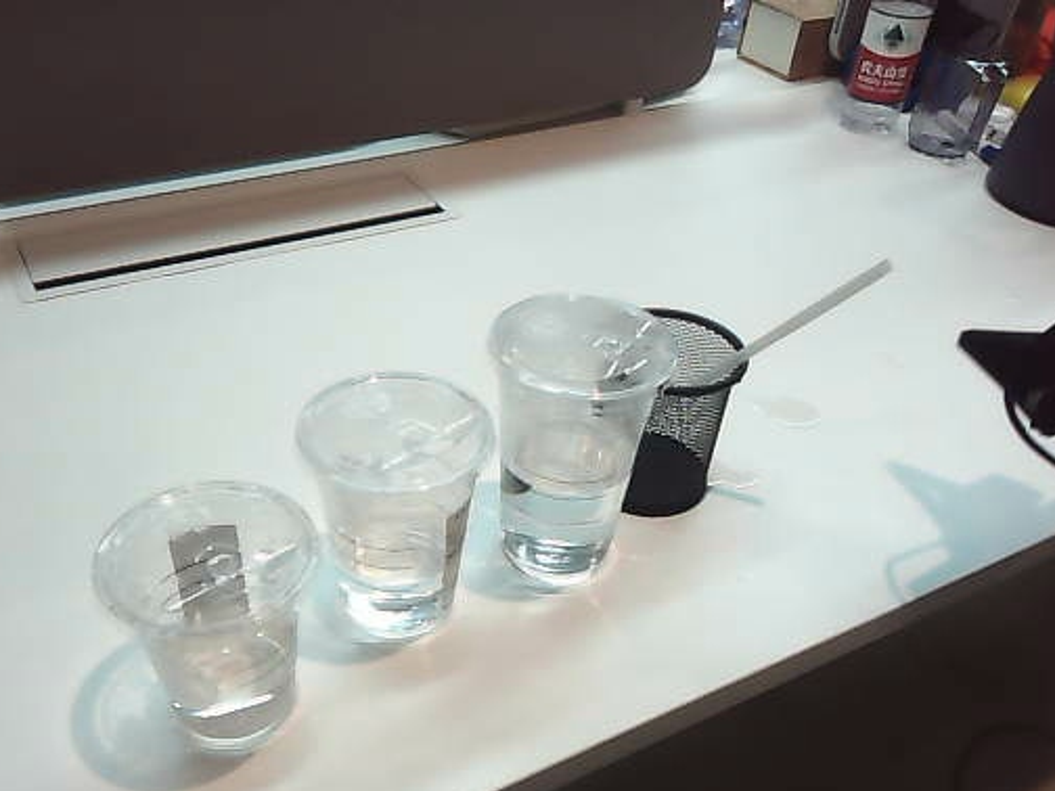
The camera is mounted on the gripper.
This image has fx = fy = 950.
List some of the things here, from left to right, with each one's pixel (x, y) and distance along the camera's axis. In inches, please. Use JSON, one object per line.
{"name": "clear plastic cup", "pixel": [210, 576], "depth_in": 16.9}
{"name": "clear plastic cup", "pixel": [396, 459], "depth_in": 17.6}
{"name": "clear plastic cup", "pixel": [580, 375], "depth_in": 18.2}
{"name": "black mesh pen holder", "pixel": [677, 444], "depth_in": 22.6}
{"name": "plastic water bottle", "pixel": [884, 65], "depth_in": 41.3}

